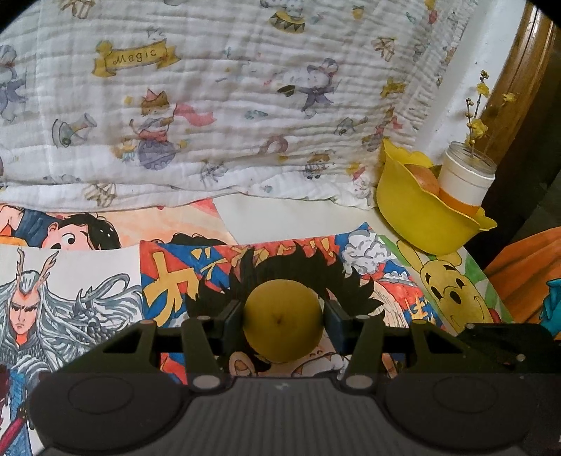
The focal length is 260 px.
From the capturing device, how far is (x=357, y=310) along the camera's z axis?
0.784 ft

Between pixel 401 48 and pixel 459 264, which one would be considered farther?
pixel 459 264

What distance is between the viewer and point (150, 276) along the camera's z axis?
183 mm

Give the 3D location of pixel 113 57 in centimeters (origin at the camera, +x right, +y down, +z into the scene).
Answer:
(-13.2, -14.5, 13.1)

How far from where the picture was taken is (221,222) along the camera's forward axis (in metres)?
0.266

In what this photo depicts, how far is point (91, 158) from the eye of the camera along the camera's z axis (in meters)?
0.179

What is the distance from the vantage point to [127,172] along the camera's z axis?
20.8 centimetres

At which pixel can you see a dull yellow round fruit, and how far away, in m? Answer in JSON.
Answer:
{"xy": [283, 321], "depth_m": 0.134}

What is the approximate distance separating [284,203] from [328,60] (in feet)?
0.600

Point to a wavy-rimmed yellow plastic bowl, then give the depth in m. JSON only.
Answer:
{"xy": [417, 214], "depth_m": 0.312}

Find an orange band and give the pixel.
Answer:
[459,203]

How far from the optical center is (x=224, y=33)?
0.530 feet

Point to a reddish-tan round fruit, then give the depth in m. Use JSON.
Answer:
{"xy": [423, 177], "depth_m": 0.303}

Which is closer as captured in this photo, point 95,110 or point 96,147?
point 95,110

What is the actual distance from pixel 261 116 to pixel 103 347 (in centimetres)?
24.4

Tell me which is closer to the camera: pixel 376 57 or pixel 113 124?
pixel 113 124

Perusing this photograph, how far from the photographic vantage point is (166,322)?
0.165 metres

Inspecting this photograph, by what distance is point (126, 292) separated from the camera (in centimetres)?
17.1

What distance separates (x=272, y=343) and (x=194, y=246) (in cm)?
13.0

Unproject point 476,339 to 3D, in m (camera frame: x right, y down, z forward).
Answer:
(0.156, 0.078, 0.155)

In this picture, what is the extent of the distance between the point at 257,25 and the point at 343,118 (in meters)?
0.161
